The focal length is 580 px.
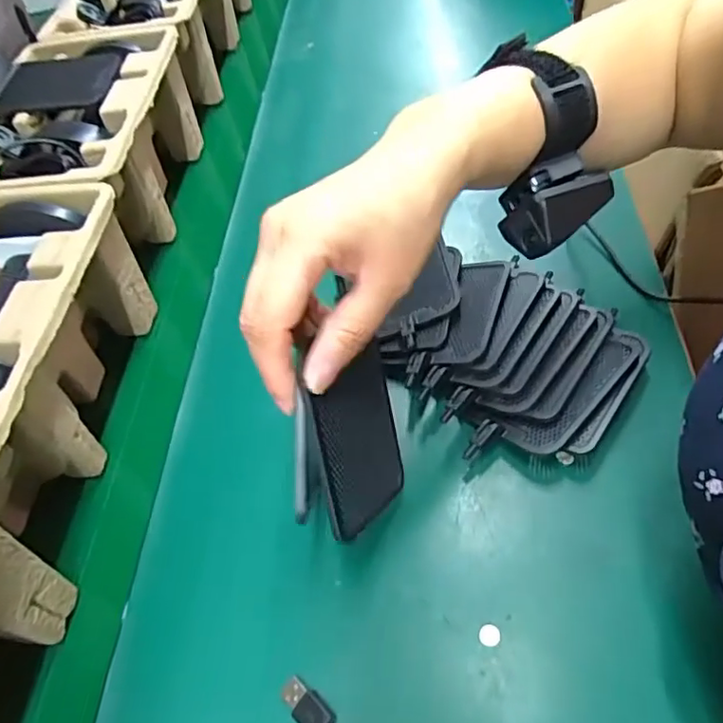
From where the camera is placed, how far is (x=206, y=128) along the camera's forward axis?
0.67 m

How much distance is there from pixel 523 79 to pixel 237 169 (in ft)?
1.49

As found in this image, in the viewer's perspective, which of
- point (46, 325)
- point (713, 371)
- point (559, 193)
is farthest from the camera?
point (46, 325)

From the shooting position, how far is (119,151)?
1.477 feet

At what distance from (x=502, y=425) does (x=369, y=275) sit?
0.15m

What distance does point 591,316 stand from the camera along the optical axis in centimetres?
37.4

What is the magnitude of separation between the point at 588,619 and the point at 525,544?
0.170 feet

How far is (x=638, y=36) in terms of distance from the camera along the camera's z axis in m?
0.31

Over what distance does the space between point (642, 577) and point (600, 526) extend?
0.111 feet

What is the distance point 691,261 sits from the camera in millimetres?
382

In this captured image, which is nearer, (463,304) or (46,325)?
(46,325)

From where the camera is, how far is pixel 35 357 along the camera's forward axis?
327 millimetres

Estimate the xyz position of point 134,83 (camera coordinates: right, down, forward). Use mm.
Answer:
(-183, -225, 500)

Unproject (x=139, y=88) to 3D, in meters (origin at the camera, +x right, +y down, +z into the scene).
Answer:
(-0.177, -0.217, 0.493)

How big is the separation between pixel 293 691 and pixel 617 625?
0.562 ft

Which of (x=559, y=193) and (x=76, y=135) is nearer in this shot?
(x=559, y=193)

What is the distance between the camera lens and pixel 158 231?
531mm

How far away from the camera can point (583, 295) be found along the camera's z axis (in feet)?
1.36

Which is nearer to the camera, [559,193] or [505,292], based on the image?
[559,193]

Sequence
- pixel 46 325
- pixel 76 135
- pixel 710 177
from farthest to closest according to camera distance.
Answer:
pixel 76 135 > pixel 710 177 > pixel 46 325

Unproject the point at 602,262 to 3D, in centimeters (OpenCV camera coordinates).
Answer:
(17.7, -7.1, 42.0)

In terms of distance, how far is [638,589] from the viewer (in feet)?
0.98

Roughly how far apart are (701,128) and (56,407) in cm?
41.2
